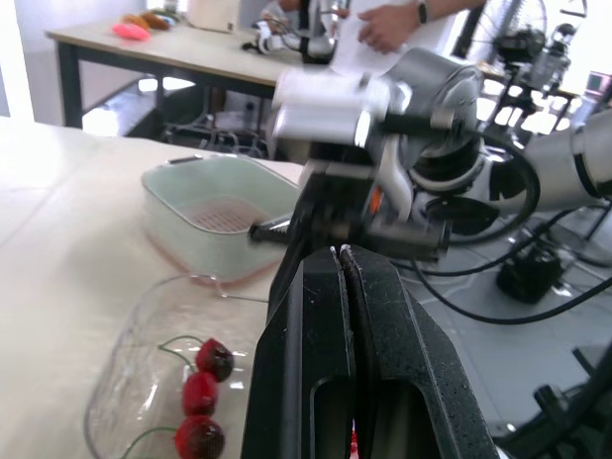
Point to a basin, then give the depth in millimetres. (Use "skip" if it's out of view.)
(173,184), 454 millimetres
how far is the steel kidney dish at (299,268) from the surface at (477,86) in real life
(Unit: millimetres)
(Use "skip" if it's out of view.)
skip
Distance of the surface at (145,383) from the lens? (Unit: millimetres)
286
Can you see a colander?
yes
